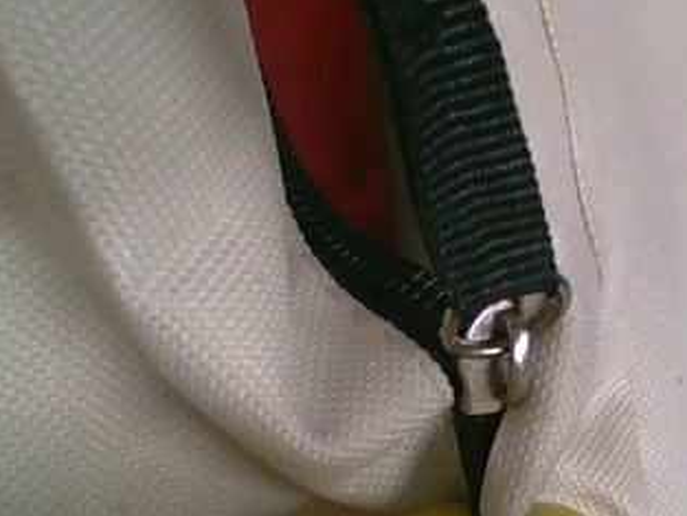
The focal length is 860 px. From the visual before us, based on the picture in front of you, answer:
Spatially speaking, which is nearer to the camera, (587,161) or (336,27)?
(336,27)

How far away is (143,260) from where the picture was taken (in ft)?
0.258

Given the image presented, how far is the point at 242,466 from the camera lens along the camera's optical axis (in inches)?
3.64

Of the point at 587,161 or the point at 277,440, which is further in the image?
the point at 587,161

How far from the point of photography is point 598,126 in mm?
130

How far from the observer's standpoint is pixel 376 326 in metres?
0.088

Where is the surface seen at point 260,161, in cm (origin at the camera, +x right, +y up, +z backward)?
(-0.8, 0.9, -8.4)

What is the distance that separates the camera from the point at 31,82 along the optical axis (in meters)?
0.075

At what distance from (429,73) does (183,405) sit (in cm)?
4.1

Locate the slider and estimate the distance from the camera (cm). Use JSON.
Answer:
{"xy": [499, 339], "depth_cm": 8.3}

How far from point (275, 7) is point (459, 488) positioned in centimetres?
5.4

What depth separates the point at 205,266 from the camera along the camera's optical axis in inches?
3.18

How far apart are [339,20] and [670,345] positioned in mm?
78

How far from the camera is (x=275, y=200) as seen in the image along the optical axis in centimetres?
8.5

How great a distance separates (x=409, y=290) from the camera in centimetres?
8.5

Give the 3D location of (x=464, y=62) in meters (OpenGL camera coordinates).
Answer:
(0.012, 0.019, -0.081)
